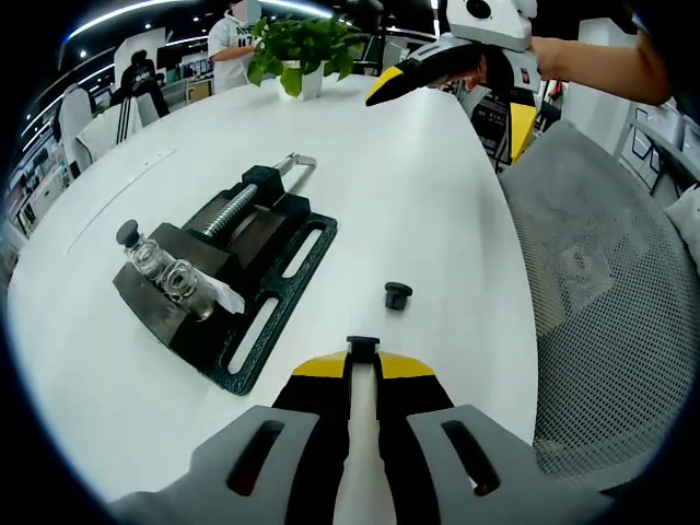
Question: Could you check if the point at x=189, y=299 is closer to the camera than 50 millimeters? Reply YES or NO.
Answer: NO.

Question: the depth at the point at x=398, y=339 (mm)?
Answer: Approx. 141 millimeters.

Question: Is the point at x=365, y=377 nearer to the point the photo was taken from than the point at x=456, y=316? Reply YES or NO.
Answer: YES.

Question: Let me know the depth of the point at x=541, y=351. Answer in mm.
Answer: Approx. 140 millimeters.

